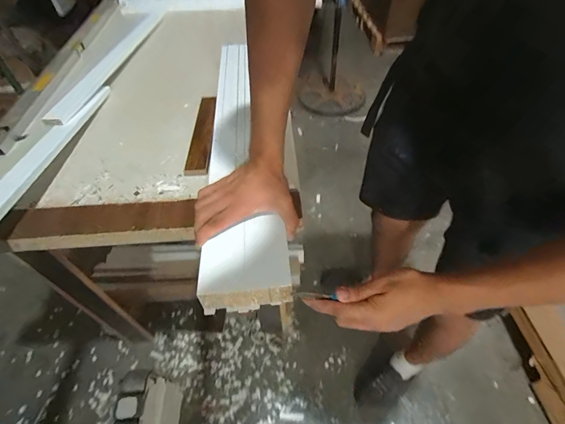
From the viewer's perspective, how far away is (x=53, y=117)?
0.684 metres

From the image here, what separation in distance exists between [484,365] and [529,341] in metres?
0.163

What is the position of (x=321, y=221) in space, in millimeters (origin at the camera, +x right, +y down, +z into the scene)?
(191, 44, 1551)

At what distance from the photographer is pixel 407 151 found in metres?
0.613

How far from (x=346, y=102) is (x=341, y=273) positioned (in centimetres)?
124.8

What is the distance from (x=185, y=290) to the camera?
1095 millimetres

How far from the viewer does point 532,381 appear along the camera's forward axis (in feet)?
3.448

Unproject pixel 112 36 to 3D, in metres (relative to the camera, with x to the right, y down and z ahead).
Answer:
(-0.560, -0.576, 1.039)

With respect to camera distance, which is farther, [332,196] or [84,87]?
[332,196]

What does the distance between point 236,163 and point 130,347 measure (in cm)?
96.0

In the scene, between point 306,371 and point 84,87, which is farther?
point 306,371

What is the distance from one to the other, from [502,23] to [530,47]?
5.9 centimetres

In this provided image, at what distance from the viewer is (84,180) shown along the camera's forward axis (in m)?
0.637

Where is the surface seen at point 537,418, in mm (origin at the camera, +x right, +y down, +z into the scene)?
(817, 660, 1010)

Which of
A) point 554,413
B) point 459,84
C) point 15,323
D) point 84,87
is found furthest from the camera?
point 15,323

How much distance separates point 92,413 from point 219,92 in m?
1.118

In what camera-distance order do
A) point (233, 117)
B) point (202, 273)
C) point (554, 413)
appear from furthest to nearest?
1. point (554, 413)
2. point (233, 117)
3. point (202, 273)

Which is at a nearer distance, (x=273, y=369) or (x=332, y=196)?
(x=273, y=369)

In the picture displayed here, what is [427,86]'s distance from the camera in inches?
23.17

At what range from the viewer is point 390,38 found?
239.5 centimetres

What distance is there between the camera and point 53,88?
84.3 cm

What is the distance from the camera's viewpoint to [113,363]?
45.72 inches

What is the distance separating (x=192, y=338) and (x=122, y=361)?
0.262m
